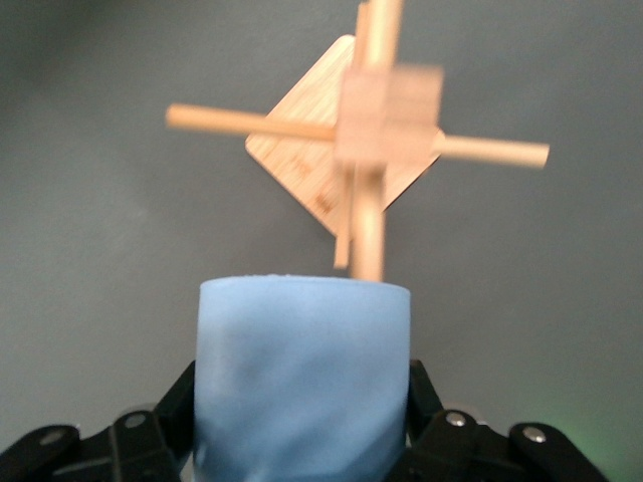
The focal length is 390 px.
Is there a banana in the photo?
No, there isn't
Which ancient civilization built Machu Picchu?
The Inca
Estimate depth: the surface at 356,282.
116mm.
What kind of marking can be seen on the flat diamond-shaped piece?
Wood grain
Which is more close to camera, the surface at 626,160 or the cup seen at 301,376?
The cup seen at 301,376.
What's the depth of the spot seen at 372,130 in this frame?
96mm.
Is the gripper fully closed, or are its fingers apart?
Open, with its fingers apart
